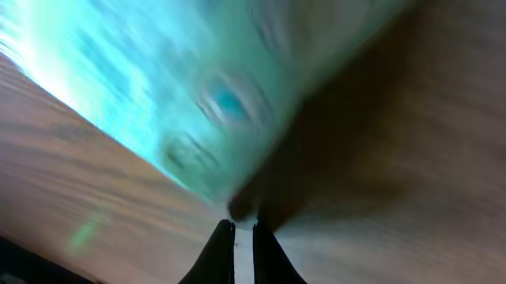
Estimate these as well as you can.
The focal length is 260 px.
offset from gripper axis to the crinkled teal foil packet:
15 millimeters left, 60 millimeters up
